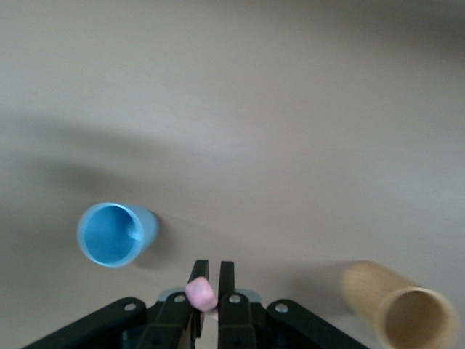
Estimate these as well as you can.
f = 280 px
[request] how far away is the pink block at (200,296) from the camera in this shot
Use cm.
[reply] 12.0 cm
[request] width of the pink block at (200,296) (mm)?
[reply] 11 mm
